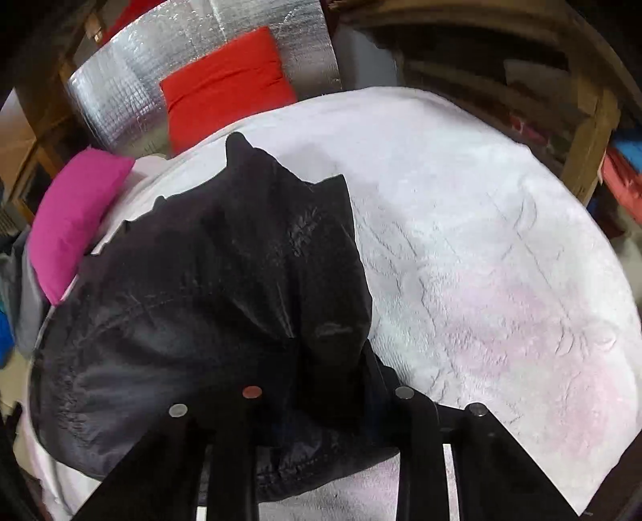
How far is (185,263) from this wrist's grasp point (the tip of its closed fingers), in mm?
102

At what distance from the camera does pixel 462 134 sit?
259mm

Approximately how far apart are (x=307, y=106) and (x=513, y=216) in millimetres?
475

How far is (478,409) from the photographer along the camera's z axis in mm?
63

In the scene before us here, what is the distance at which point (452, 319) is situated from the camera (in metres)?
0.14

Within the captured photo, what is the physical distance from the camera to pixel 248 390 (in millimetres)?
75

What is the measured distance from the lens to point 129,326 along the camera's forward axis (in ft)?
0.38

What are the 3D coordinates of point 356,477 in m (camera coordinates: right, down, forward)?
(0.017, 0.103, 0.098)

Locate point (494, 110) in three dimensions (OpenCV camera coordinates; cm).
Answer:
(52.1, -52.8, 47.8)

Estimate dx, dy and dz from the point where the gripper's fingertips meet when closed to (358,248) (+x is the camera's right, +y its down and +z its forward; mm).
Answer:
(25, -62, 54)

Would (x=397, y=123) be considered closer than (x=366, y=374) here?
No

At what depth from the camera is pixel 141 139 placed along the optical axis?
2.205 feet

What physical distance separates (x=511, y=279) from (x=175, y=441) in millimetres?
202

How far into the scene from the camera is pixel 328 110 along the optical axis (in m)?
0.40

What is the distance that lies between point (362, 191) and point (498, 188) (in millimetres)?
142

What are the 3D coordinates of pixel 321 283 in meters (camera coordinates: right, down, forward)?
(-0.002, 0.001, 0.118)

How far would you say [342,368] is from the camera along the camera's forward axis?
10.5cm

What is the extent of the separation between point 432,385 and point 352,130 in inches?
13.52

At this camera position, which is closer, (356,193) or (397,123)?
(356,193)

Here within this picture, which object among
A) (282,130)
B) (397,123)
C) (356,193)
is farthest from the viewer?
(282,130)

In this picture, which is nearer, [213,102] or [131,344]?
[131,344]

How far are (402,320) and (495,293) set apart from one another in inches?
2.74

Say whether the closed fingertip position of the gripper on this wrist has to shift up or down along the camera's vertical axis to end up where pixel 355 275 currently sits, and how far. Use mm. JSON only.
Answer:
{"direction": "up", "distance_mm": 40}

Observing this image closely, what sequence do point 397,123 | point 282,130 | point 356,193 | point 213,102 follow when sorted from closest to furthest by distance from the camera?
point 356,193, point 397,123, point 282,130, point 213,102

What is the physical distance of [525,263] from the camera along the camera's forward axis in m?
0.14

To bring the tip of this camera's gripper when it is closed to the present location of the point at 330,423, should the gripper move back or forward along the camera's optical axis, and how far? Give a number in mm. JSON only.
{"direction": "back", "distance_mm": 31}

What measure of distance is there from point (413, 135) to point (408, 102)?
17.2 centimetres
